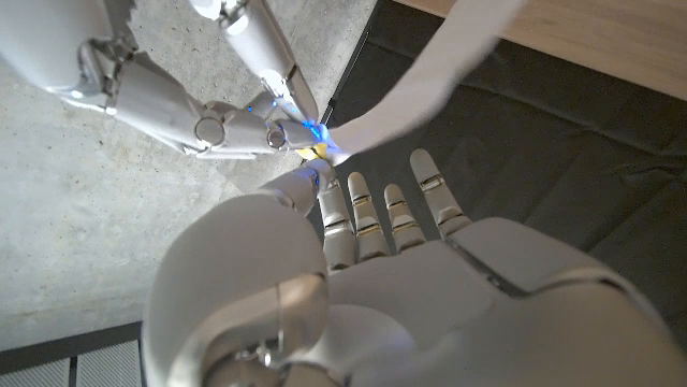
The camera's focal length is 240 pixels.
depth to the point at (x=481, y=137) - 0.528 m
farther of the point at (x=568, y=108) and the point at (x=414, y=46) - the point at (x=414, y=46)
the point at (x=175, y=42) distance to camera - 0.609 m
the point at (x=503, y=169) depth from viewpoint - 0.491 m
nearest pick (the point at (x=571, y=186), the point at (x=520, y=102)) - the point at (x=571, y=186)
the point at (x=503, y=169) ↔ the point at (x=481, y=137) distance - 0.083 m
